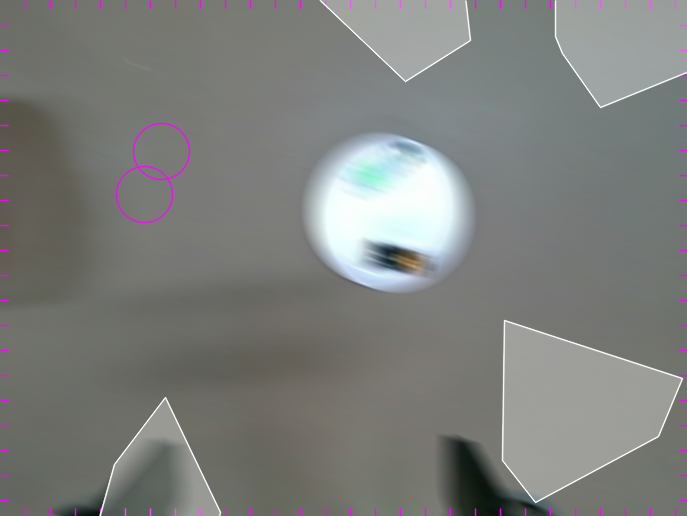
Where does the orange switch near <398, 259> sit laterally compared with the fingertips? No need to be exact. right: 8 cm
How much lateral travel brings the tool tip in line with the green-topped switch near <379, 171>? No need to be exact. right: 6 cm
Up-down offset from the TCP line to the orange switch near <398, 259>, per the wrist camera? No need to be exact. up: 4 cm
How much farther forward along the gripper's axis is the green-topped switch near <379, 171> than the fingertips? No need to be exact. ~39 cm
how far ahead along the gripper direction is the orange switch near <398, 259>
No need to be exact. ~39 cm
